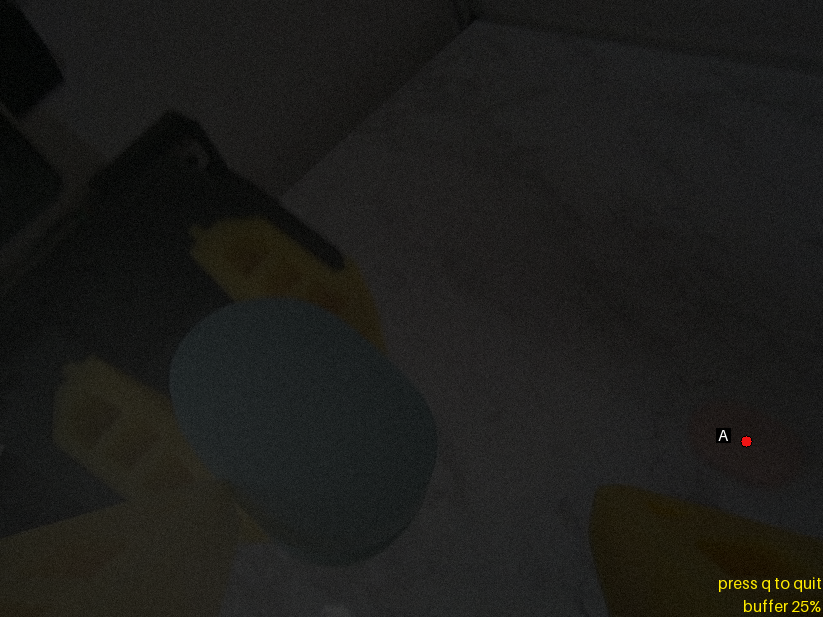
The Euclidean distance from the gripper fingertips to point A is 310mm.
